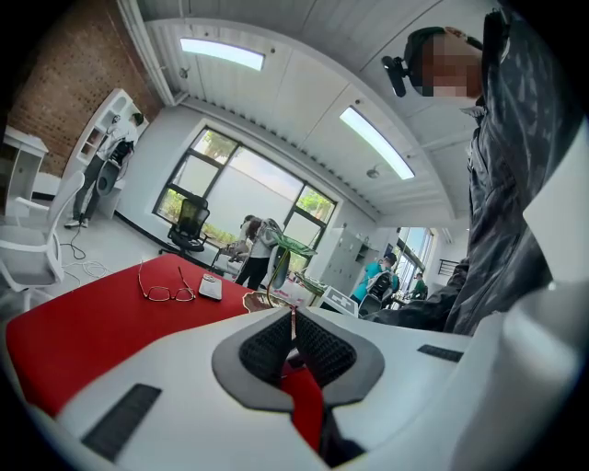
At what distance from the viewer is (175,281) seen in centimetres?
33.9

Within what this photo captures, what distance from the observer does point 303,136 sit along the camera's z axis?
2185mm

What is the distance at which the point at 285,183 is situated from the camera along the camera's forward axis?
2.973 metres

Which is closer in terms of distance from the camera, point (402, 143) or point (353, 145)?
point (402, 143)

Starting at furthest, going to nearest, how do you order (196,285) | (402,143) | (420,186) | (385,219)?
(385,219) > (420,186) > (402,143) > (196,285)

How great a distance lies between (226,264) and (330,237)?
6.793 ft

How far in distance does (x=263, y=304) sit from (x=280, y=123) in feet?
9.103

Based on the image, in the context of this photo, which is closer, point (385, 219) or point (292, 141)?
point (292, 141)

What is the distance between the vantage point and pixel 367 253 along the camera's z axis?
9.505 ft

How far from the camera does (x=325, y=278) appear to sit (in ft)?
8.465

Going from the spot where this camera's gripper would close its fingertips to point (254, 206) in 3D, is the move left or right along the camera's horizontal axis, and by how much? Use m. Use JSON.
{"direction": "left", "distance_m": 0.827}

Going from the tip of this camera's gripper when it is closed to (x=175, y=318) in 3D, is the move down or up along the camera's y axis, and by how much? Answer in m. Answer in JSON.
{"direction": "down", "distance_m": 0.125}

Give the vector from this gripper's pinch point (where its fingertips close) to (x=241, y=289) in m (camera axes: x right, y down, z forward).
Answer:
(-0.231, 0.172, 0.444)

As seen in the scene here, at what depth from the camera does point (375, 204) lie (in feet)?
10.315

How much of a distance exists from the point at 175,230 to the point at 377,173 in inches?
126.62

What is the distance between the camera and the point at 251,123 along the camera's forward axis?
2.268 meters

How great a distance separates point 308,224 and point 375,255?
1.663 meters

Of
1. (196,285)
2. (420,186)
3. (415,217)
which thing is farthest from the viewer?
(415,217)

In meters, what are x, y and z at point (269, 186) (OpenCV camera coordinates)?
(-0.528, -1.089, 2.875)

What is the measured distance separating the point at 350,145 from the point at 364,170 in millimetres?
601

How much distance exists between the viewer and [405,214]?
8.663 ft

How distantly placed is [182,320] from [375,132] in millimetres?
1977

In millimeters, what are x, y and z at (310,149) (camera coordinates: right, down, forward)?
(327, -1701, 2441)

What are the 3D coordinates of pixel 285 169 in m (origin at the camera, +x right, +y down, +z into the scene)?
(-0.179, -1.501, 2.933)

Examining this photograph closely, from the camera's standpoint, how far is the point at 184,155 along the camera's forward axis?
7.413 ft

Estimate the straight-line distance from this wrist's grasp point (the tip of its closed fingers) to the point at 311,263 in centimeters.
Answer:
308.6

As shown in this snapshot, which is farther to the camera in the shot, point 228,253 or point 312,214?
point 312,214
